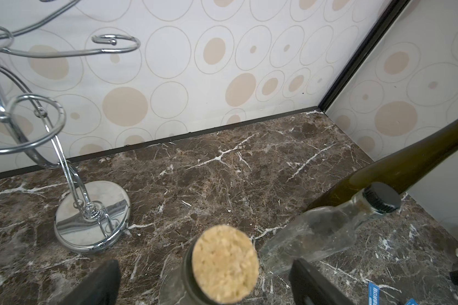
Work out how far the dark green corked wine bottle at pixel (401,168) is from the camera's viewpoint.
Options: 279mm | 73mm | 142mm
-> 279mm
What's the forward offset of the black cap at pixel (379,194) from the fingertips along the tool axis?
Options: 58mm | 84mm
-> 84mm
The distance from the gripper fingertips to the chrome stand at pixel (90,222) is what?
Options: 169mm | 359mm
-> 359mm
How far do I shift left or right to line up with the dark green corked wine bottle at pixel (401,168)?
Options: 299mm right | 299mm left
-> 299mm right
Would the gripper have to move left or right to meet the black cap at pixel (379,194)?
Options: right | left
-> right
